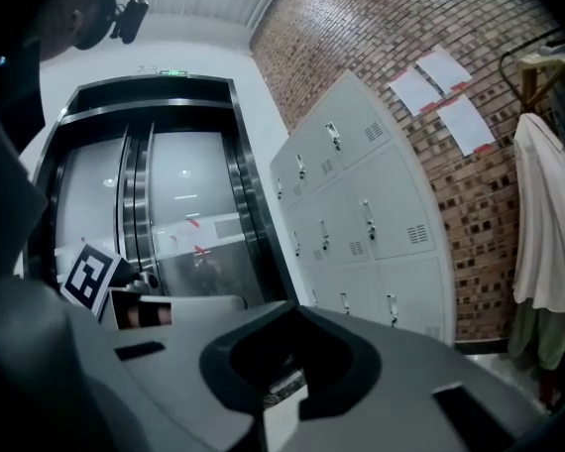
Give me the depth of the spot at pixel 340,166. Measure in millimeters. About 666 mm.
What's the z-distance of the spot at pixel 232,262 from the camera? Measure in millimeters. About 1111 mm.
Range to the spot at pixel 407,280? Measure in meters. About 0.474 m.
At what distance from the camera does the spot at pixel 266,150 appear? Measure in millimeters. About 1319 mm.
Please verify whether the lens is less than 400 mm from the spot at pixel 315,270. No.
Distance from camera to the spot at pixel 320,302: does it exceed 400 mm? Yes.
